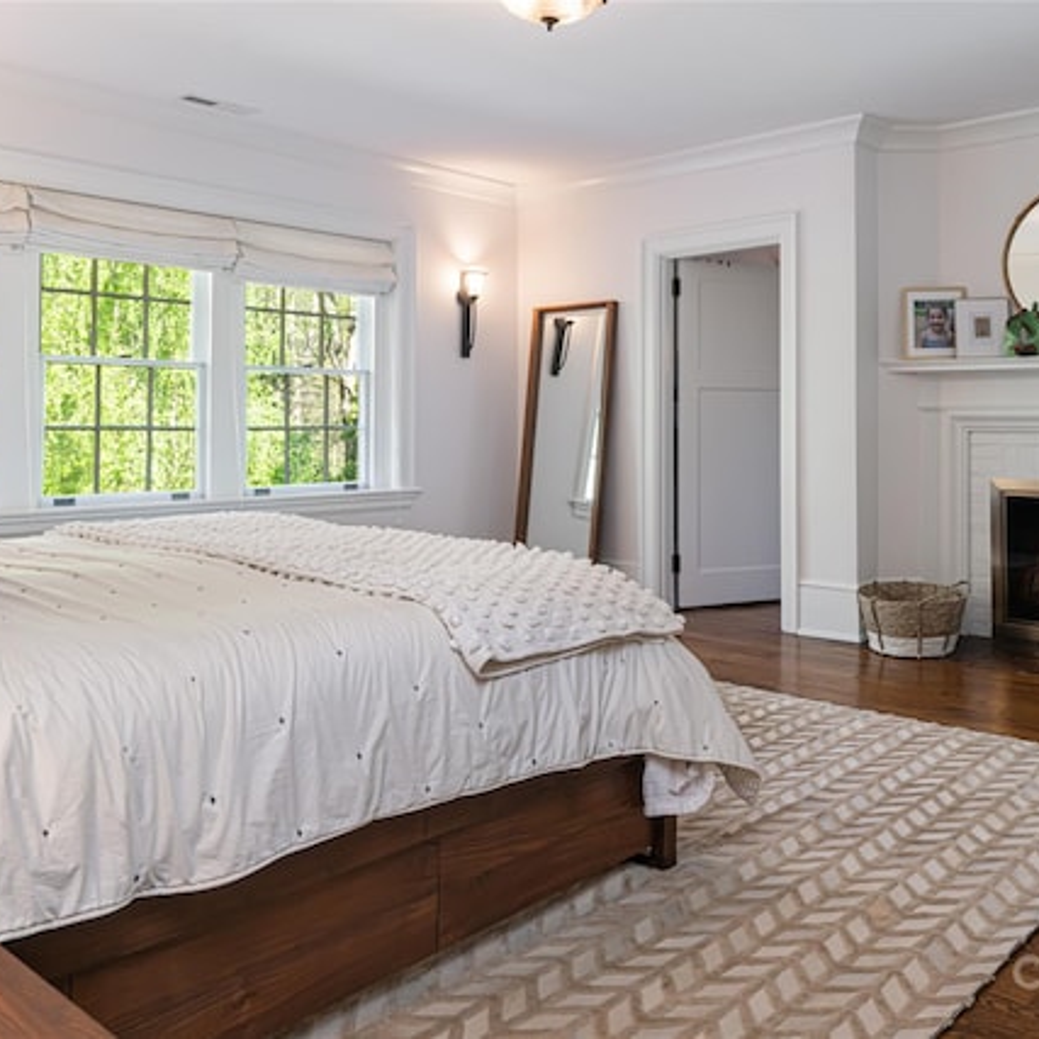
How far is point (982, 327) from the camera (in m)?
5.137
